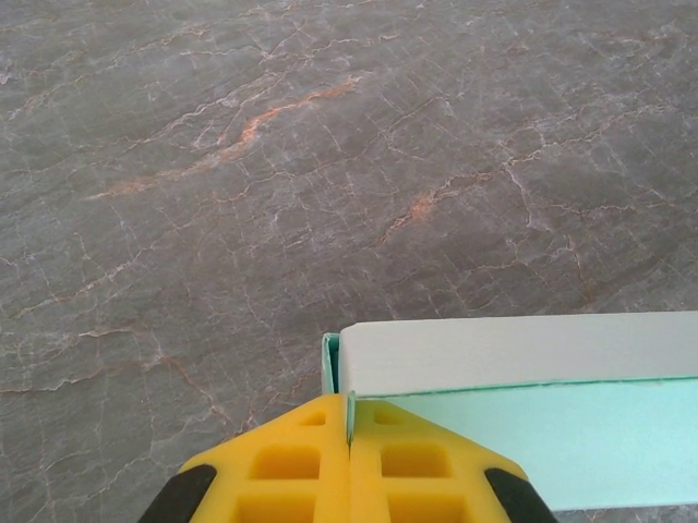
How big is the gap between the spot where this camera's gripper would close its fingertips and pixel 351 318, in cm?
12.0

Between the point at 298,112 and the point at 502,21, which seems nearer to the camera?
the point at 298,112

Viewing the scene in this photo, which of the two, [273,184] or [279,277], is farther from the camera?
[273,184]

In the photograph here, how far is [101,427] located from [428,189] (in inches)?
7.99

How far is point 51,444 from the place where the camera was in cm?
18.4

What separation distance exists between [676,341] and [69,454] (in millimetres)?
226

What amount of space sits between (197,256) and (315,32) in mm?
186

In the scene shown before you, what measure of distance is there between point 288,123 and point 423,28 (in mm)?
131

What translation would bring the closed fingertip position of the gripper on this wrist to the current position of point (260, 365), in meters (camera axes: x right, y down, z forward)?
(-0.041, 0.014, 0.109)

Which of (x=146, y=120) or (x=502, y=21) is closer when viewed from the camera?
(x=146, y=120)

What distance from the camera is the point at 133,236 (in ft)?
0.747

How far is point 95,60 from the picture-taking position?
281 mm

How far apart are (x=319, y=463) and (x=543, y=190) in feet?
0.759

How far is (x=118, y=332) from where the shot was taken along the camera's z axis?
0.206 m

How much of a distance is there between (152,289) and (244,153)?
95mm

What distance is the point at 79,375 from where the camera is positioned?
7.74 inches

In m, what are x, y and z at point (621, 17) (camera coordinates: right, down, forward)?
(0.210, -0.185, 0.321)

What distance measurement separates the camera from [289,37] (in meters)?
0.297

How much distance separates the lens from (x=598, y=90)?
0.288 meters

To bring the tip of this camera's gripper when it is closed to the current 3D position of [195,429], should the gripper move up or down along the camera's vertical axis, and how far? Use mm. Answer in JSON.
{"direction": "down", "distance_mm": 40}

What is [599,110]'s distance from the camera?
28.0 cm

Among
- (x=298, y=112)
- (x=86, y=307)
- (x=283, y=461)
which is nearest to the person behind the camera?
(x=283, y=461)

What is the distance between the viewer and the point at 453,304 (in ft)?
0.718

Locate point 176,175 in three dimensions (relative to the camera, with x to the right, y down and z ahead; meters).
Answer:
(-0.096, -0.050, 0.245)

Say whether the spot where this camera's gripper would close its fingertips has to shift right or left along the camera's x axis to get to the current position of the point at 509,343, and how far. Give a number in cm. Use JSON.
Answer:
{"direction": "right", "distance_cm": 4.1}

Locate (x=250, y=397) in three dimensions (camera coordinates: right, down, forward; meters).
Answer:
(-0.043, 0.062, 0.196)

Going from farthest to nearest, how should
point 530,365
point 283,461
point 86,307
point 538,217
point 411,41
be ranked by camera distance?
1. point 411,41
2. point 538,217
3. point 86,307
4. point 530,365
5. point 283,461
